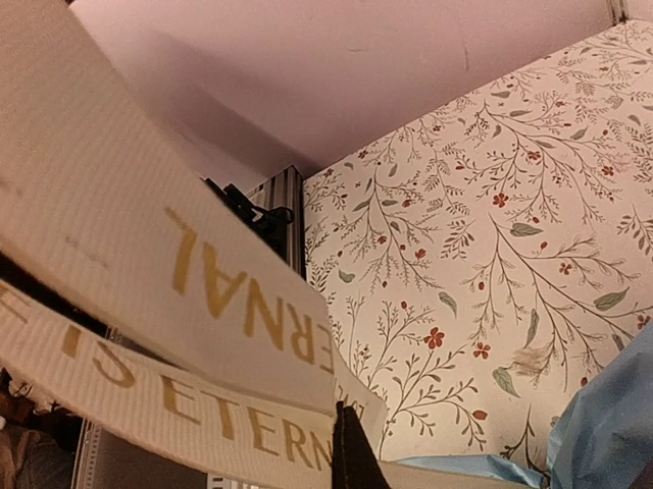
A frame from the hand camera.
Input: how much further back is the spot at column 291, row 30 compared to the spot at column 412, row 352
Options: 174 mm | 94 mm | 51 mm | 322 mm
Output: 174 mm
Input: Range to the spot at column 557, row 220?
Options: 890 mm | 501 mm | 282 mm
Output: 282 mm
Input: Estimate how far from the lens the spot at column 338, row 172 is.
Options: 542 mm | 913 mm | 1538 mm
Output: 542 mm
